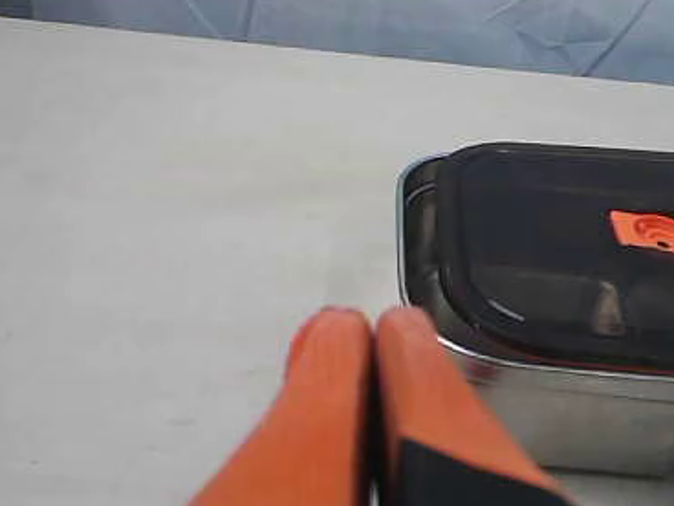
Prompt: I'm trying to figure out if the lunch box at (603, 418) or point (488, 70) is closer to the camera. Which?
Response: The lunch box at (603, 418).

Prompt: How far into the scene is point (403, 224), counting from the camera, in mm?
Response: 378 mm.

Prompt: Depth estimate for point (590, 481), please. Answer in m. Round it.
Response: 0.37 m.

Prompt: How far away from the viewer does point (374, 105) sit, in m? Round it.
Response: 0.61 m.

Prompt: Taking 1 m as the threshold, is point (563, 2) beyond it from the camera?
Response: No.

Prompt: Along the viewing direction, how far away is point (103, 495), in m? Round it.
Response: 0.34 m.

